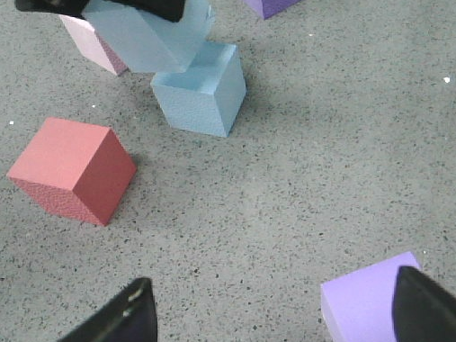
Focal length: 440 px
1. Should the TCP slide left or right to align with the pebbled blue block at (199, 99)? Format: JSON
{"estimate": "left"}
2. Should the TCP slide left or right to align with the pink cube at (76, 169)? Format: JSON
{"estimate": "left"}
3. how far ahead of the gripper tips is the pink cube at (76, 169) along its axis
Give it in mm. A rough figure will do. Format: JSON
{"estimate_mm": 223}
4. The pebbled blue block at (199, 99): how far in front of the fingers, along the direction the hand points in mm? A rough figure will do. Format: JSON
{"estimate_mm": 282}
5. How far above or below the gripper's pointing line is the pebbled blue block at (199, 99) in the wrist camera image in mm? A rough figure will do. Format: JSON Use signs: + is down.
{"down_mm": -6}
